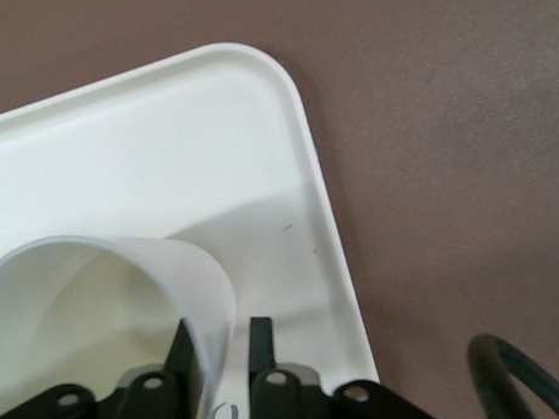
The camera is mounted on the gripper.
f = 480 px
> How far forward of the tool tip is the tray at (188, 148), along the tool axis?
approximately 1.8in
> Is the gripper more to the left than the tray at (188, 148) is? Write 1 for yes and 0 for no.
0
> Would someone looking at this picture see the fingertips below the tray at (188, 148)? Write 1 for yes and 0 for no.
1
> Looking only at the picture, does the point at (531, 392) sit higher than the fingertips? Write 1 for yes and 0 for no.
0
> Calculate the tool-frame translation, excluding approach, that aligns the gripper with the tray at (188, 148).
0.7in to the left and 2.5in up
